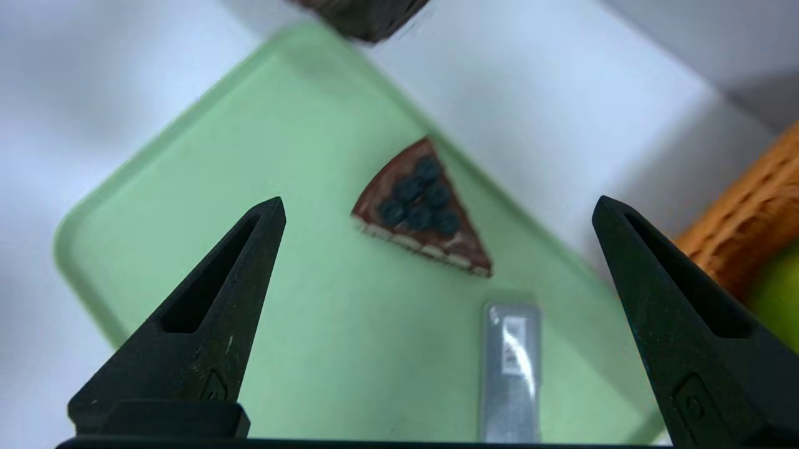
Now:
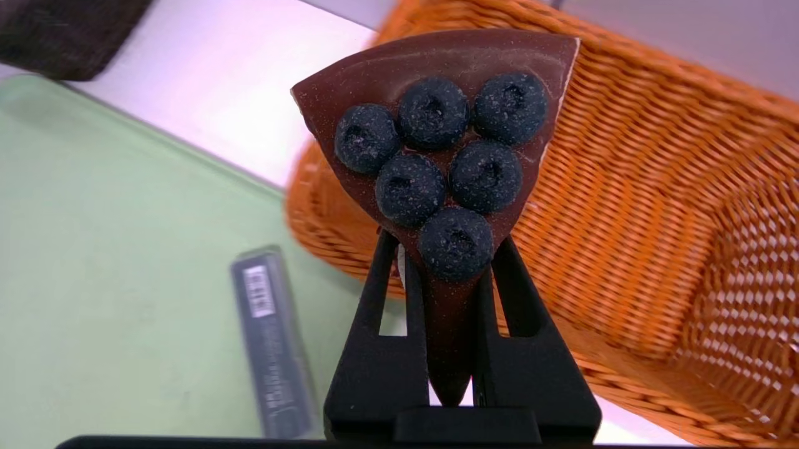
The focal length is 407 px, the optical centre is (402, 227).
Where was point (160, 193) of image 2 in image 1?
hidden
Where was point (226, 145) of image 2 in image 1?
[508, 161]
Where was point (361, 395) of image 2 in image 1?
on the gripper
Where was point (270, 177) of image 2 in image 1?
[549, 214]
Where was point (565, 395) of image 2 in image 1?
on the gripper
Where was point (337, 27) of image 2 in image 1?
[666, 61]
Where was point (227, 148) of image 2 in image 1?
[508, 165]
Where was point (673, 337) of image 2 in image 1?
out of view
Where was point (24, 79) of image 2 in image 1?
[316, 22]
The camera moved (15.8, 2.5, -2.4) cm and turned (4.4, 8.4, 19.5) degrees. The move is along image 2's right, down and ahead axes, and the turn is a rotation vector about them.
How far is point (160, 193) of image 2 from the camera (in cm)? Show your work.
In image 1: hidden, so can't triangulate
Depth ≈ 31.3 cm
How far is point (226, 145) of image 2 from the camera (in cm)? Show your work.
In image 1: (508, 161)
Lens distortion: small
Without the rotation = (508, 161) rotated by (-4.4, -8.4, -19.5) degrees = (425, 173)
Shift in x = 425 − 226 = 199 px
Pixels from centre = 425 − 402 = 23 px
Depth = (focal length × move right − pixels from centre × move ahead) ÷ shift = (407 × 15.8 − 23 × (-2.4)) ÷ 199 = (6430.6 − (-55.2)) ÷ 199 = 6485.8 ÷ 199 = 32.6 cm
